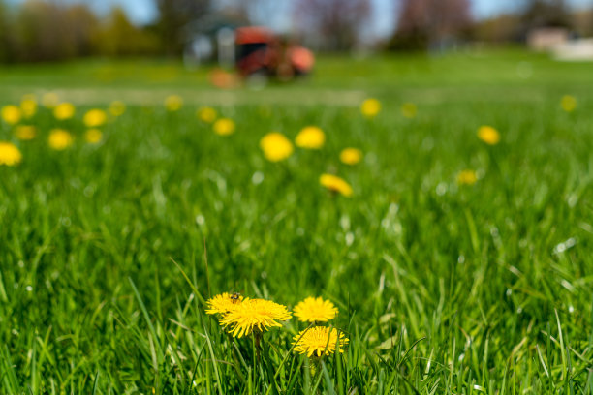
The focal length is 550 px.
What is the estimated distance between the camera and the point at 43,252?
1.20 metres

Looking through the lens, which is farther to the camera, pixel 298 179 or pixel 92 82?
pixel 92 82

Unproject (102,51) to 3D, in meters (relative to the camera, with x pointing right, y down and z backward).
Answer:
(-20.98, -15.74, -58.97)

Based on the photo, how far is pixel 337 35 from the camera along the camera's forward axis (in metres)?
65.0

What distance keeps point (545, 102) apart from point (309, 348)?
687 centimetres

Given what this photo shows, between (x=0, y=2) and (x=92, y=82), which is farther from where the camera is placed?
(x=0, y=2)

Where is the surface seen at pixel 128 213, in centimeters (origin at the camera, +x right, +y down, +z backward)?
(-48, 5, -157)

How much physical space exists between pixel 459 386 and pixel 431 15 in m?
68.1

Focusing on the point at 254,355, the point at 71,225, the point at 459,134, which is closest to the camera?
the point at 254,355

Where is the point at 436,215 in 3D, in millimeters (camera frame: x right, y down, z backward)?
(411, 53, -1604)

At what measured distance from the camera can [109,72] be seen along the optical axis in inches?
1221

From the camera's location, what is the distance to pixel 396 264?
119 cm

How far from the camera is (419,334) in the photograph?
90 cm

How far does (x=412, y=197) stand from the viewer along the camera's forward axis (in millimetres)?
1707

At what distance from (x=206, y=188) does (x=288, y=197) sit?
29 cm

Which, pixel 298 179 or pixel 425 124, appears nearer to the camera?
pixel 298 179

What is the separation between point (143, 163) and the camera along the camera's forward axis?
2354 mm

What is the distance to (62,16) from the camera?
6059 cm

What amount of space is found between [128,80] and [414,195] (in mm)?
22757

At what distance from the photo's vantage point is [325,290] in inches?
39.6

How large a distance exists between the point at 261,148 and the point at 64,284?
1.81 meters

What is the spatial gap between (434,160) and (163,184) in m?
1.27

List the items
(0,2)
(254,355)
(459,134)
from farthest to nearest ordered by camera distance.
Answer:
(0,2)
(459,134)
(254,355)
